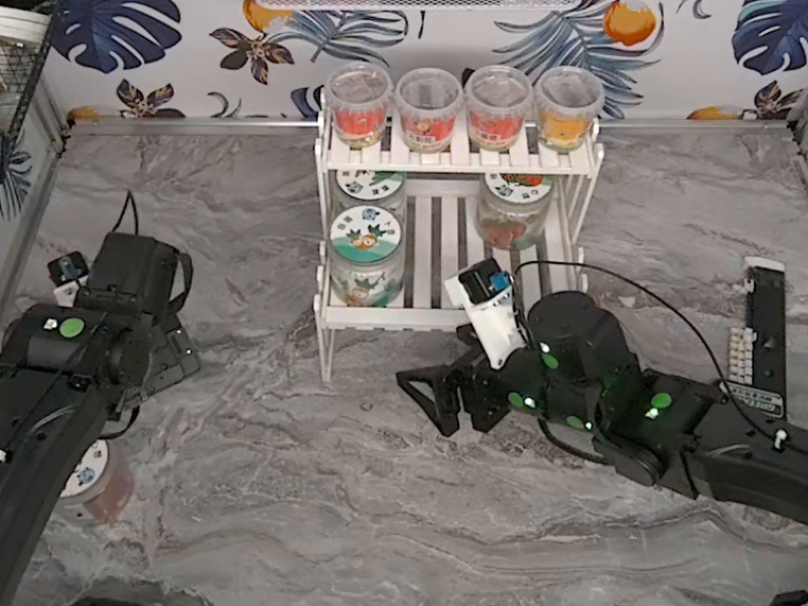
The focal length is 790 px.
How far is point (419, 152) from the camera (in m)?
0.823
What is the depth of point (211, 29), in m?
1.153
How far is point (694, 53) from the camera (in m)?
1.174
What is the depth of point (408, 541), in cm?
85.3
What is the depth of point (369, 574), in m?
0.832
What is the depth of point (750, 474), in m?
0.542
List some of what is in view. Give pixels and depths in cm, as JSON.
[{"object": "green lid seed jar", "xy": [354, 187], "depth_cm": 88.0}, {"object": "clear seed container", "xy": [357, 94], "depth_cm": 79.6}, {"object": "clear seed container", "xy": [428, 100], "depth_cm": 79.2}]
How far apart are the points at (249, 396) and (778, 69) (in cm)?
91.9
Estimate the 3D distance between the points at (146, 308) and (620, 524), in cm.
56.9
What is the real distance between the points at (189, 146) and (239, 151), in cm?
7.7
